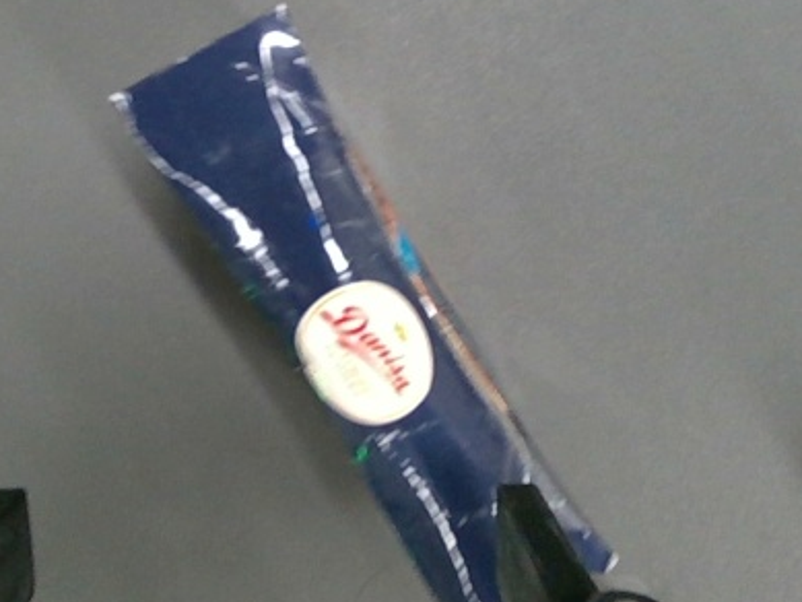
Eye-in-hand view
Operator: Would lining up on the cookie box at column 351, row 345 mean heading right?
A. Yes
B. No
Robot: A.
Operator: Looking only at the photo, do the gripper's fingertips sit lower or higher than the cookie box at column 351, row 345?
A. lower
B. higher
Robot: A.
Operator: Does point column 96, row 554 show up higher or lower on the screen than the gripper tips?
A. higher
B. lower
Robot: B.
